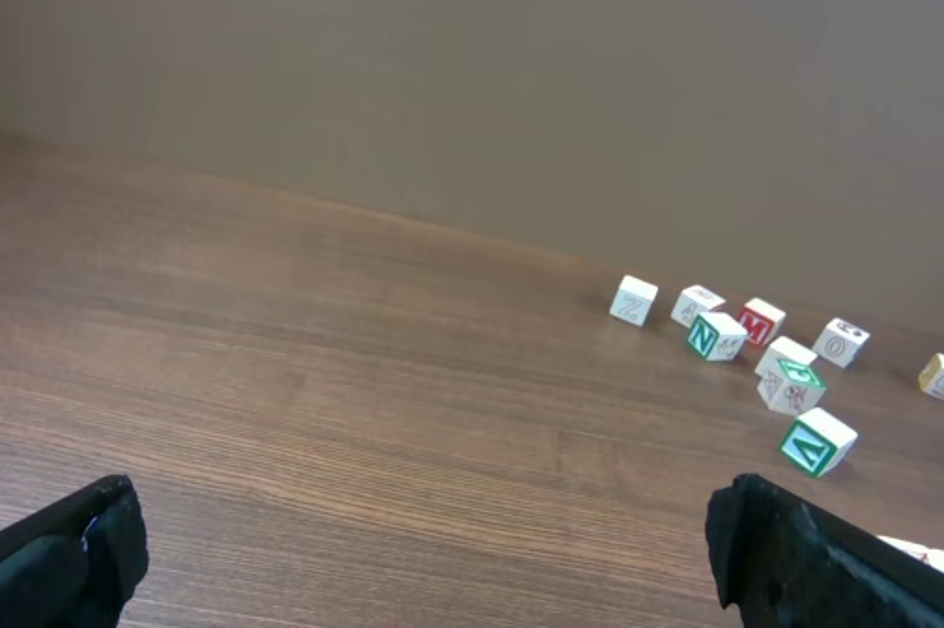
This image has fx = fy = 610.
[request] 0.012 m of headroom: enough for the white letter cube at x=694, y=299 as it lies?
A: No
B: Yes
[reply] A
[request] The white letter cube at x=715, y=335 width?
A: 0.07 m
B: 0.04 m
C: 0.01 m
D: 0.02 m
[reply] B
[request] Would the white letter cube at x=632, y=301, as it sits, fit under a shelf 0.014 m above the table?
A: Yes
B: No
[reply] B
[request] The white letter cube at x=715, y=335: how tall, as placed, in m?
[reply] 0.03 m
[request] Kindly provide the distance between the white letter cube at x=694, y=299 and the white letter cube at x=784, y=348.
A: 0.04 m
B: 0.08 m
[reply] B
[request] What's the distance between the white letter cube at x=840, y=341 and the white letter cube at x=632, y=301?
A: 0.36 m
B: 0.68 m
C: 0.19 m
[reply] C
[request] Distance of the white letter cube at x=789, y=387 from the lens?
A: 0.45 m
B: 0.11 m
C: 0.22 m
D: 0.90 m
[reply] A
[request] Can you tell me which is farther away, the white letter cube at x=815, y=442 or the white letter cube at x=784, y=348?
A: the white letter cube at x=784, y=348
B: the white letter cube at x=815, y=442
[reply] A
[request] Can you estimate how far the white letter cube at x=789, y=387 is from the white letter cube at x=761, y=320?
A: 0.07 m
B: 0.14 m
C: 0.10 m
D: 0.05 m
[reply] C
